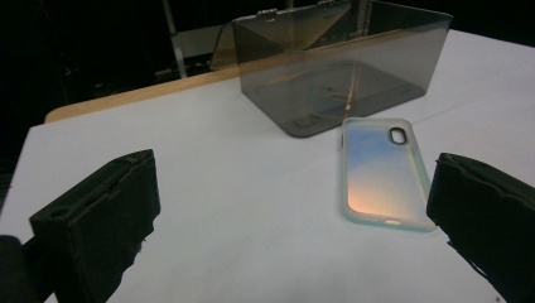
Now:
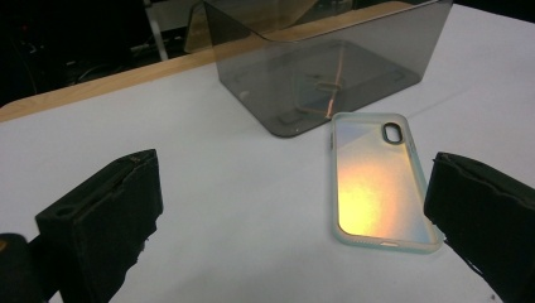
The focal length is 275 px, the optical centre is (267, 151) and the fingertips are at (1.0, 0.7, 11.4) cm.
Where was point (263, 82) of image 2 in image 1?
[282, 89]
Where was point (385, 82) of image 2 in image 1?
[392, 95]
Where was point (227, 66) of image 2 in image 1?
[250, 78]
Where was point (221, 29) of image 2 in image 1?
[246, 48]
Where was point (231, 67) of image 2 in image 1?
[254, 79]
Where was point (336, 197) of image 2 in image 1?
[345, 184]
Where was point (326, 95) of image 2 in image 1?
[337, 104]
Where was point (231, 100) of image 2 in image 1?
[252, 107]
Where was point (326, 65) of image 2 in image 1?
[338, 79]
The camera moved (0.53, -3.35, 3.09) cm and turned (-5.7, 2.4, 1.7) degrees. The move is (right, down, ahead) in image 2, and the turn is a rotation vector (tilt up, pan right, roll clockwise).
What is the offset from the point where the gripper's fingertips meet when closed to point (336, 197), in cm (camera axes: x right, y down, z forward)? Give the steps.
Match in image 1: (345, 184)
Lens distortion: small
With the camera's turn undone = (345, 184) rotated by (5.7, -2.4, -1.7) degrees = (333, 154)
Shift in y = 154 − 197 = -43 px
Pixels from centre = 154 − 151 = 3 px
Depth = (focal length × move down − pixels from centre × move ahead) ÷ shift = (275 × (-3.35) − 3 × 3.09) ÷ (-43) = (-921.25 − 9.27) ÷ (-43) = -930.52 ÷ (-43) = 21.6 cm
Right of the camera = (x − centre x) × depth ÷ focal length = (336 − 267) × 21.6 ÷ 275 = 5.4 cm
Down from the camera = (y − centre y) × depth ÷ focal length = (197 − 151) × 21.6 ÷ 275 = 3.6 cm
From the fingertips = (right, down, depth) − fingertips = (5.4, 3.6, 21.6) − (1.0, 0.7, 11.4) = (4.4, 2.9, 10.2) cm
Is that point where the fingertips would close? no
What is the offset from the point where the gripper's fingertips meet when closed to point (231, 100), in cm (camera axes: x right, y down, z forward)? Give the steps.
Match in image 1: (252, 107)
Lens distortion: small
With the camera's turn undone = (252, 107) rotated by (5.7, -2.4, -1.7) degrees = (238, 79)
Shift in y = 79 − 100 = -21 px
Pixels from centre = 79 − 151 = -72 px
Depth = (focal length × move down − pixels from centre × move ahead) ÷ shift = (275 × (-3.35) − (-72) × 3.09) ÷ (-21) = (-921.25 − (-222.48)) ÷ (-21) = -698.77 ÷ (-21) = 33.3 cm
Right of the camera = (x − centre x) × depth ÷ focal length = (231 − 267) × 33.3 ÷ 275 = -4.4 cm
Down from the camera = (y − centre y) × depth ÷ focal length = (100 − 151) × 33.3 ÷ 275 = -6.2 cm
From the fingertips = (right, down, depth) − fingertips = (-4.4, -6.2, 33.3) − (1.0, 0.7, 11.4) = (-5.4, -6.9, 21.9) cm
Is that point where the fingertips would close? no
